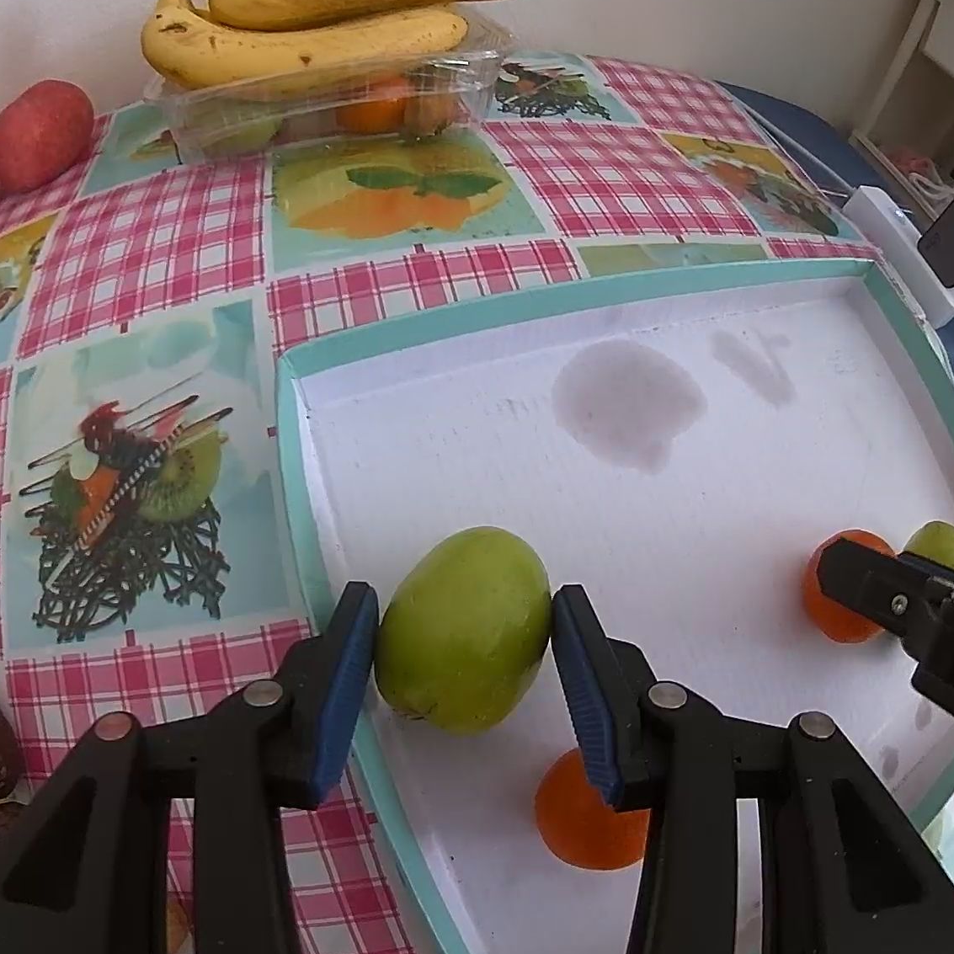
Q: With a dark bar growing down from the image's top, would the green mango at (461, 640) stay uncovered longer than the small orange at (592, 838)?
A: no
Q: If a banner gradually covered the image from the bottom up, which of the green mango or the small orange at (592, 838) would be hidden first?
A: the small orange
